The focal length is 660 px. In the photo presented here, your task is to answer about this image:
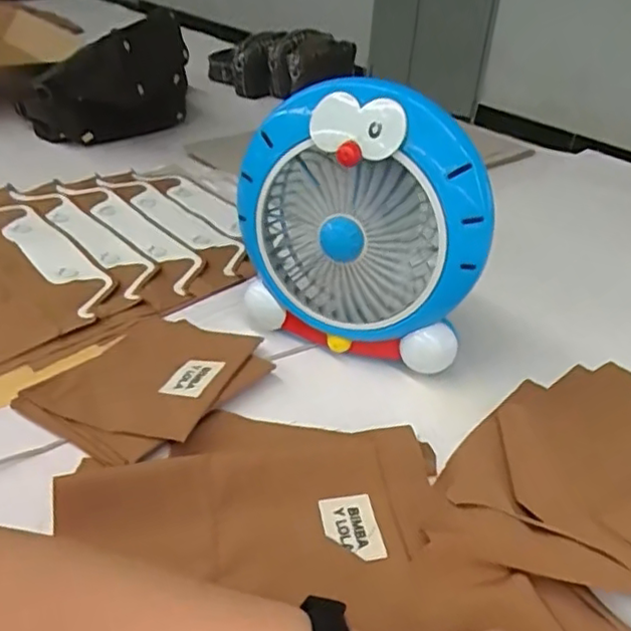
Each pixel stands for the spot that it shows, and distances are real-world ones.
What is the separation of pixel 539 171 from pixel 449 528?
1047mm

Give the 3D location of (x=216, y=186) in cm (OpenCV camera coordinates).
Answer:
(-16.8, -21.9, 112.3)

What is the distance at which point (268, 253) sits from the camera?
65.8 cm

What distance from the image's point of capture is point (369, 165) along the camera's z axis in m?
0.584

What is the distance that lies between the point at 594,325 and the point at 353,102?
0.439 metres

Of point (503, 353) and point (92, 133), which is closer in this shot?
point (503, 353)

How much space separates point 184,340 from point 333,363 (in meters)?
0.152

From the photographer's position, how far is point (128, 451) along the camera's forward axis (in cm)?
53.9

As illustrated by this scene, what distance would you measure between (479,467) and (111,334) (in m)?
0.418

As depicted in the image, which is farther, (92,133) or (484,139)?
(484,139)

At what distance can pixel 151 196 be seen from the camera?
3.416 feet

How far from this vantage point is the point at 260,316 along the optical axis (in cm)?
70.4

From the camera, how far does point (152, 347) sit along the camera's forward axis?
66.9 centimetres

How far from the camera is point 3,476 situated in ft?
1.785

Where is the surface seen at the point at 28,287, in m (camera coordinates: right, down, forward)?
(-0.348, -0.034, 0.804)

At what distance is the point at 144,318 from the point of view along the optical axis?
0.757 meters

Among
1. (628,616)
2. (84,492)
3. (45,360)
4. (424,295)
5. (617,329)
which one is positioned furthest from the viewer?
(617,329)

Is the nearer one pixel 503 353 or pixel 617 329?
pixel 503 353

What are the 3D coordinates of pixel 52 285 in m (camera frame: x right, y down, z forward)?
(-0.324, -0.036, 0.816)

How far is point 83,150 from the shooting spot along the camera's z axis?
117.2 centimetres

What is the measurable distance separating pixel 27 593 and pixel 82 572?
0.022 meters

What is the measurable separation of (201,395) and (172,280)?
0.273m

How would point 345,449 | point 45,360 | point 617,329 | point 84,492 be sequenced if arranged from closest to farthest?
point 84,492 → point 345,449 → point 45,360 → point 617,329
